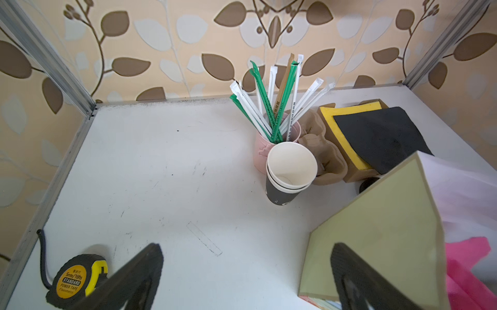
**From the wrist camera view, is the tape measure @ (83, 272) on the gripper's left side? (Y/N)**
Y

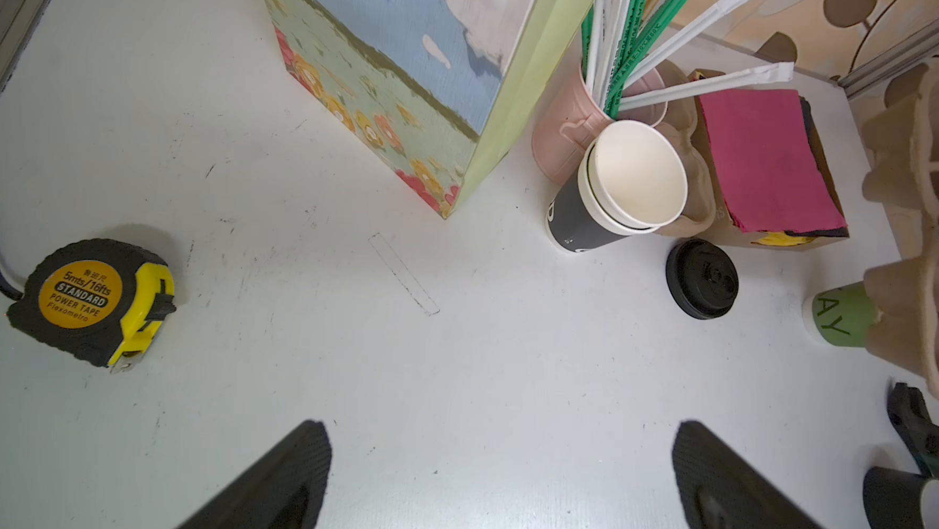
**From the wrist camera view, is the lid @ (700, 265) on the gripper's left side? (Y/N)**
N

